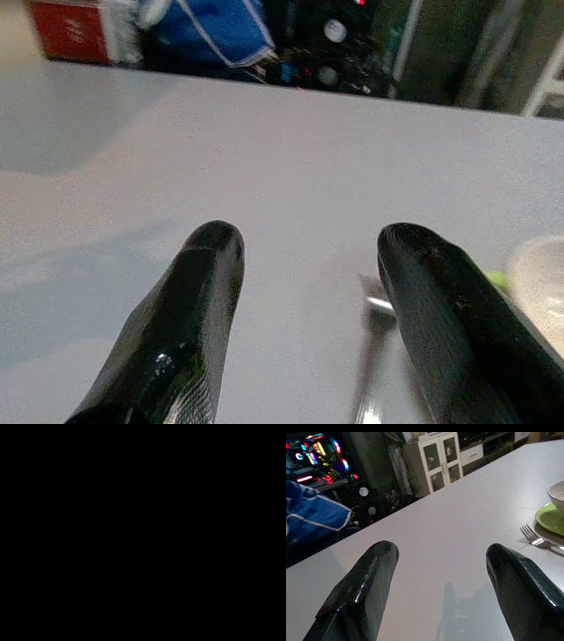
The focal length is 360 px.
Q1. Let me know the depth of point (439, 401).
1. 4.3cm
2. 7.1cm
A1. 2

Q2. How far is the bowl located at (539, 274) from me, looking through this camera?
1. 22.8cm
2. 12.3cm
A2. 1

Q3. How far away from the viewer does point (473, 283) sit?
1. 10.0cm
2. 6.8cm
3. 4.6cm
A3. 2

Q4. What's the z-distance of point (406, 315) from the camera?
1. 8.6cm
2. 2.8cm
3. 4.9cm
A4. 1

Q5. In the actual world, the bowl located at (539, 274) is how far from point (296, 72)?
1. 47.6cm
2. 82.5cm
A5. 2

